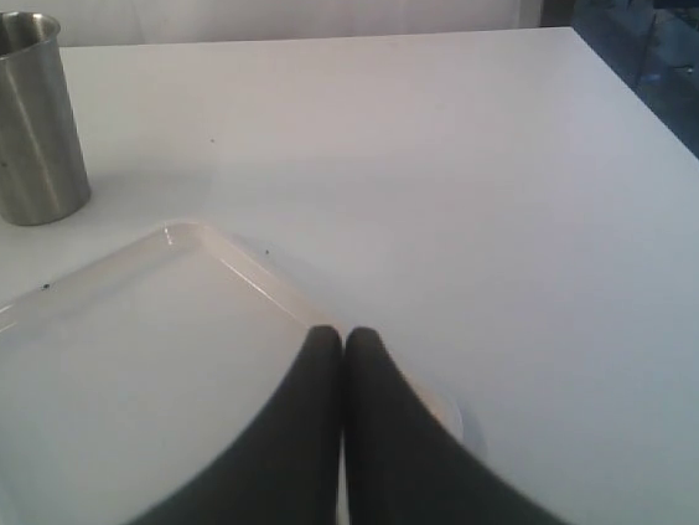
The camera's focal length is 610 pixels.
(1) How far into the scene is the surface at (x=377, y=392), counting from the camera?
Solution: It's about 0.093m away.
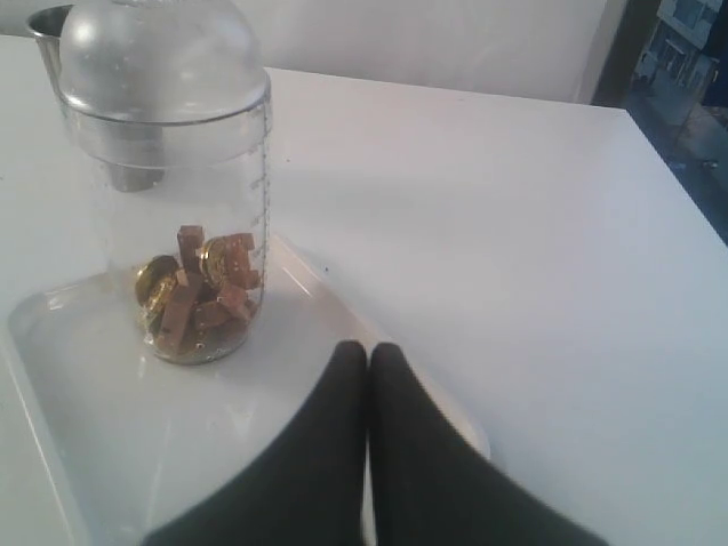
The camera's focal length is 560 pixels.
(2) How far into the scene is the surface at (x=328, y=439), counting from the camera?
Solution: It's about 0.081m away.
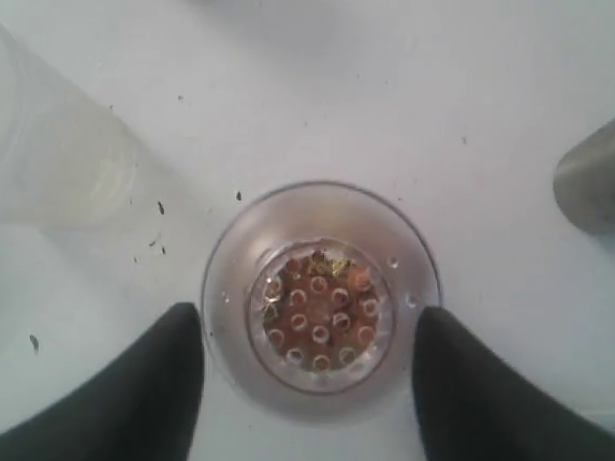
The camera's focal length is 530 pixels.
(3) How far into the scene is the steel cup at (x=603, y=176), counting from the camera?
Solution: It's about 0.274m away.
